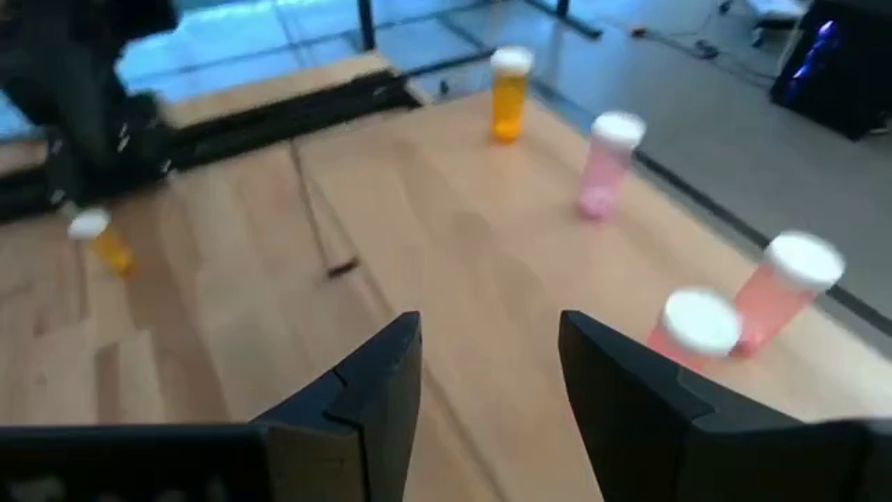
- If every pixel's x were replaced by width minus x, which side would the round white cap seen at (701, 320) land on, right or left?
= left
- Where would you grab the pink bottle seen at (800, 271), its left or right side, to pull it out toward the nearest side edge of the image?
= right
